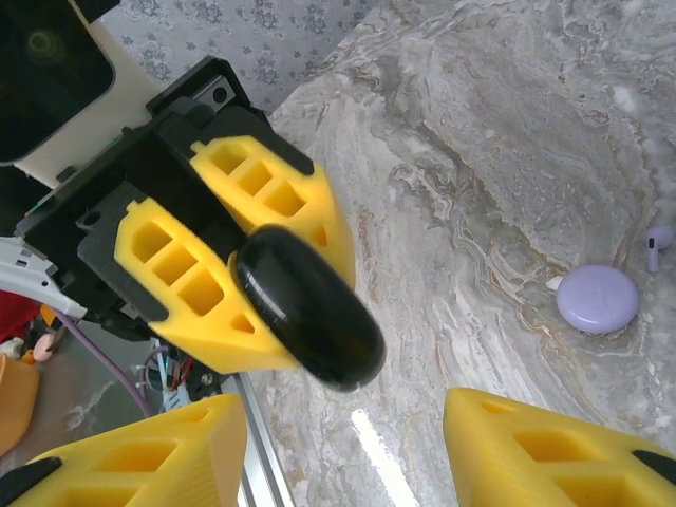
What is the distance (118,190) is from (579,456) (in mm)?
135

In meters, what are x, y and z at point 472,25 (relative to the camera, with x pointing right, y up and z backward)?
(0.162, 0.277, -0.499)

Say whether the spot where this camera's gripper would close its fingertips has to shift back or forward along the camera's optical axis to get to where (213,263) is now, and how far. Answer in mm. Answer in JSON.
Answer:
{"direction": "forward", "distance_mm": 20}

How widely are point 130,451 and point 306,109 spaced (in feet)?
2.012

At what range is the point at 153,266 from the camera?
0.369ft

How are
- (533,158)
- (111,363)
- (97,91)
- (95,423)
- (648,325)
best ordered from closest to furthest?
1. (97,91)
2. (648,325)
3. (533,158)
4. (111,363)
5. (95,423)

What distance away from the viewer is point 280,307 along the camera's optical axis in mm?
92

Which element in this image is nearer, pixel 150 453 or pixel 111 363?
pixel 150 453

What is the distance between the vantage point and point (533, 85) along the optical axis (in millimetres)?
412

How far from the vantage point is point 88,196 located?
0.427ft

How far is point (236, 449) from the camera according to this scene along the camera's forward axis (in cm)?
8.7

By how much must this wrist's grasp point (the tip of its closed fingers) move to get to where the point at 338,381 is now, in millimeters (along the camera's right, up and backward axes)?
(-1, 5, -4)

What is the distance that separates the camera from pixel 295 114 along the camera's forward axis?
0.639 metres

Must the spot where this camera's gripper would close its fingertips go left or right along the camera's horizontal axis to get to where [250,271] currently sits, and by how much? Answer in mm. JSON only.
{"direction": "left", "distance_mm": 22}

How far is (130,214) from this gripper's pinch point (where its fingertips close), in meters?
0.082

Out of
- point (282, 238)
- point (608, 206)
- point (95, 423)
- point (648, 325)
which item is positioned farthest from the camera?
point (95, 423)

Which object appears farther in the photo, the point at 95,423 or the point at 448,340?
the point at 95,423

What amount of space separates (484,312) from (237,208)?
27.6cm

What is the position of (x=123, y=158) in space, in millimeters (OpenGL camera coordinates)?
(-70, 30, -133)

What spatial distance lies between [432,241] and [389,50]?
0.326 m

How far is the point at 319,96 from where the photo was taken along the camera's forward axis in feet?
2.043

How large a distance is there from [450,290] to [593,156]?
16.5cm

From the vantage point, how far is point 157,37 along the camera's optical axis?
59.3 centimetres

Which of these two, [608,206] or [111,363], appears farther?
[111,363]

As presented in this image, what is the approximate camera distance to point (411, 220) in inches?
16.70

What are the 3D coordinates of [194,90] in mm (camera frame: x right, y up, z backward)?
(-53, 59, -150)

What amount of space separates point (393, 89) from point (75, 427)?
2.151 feet
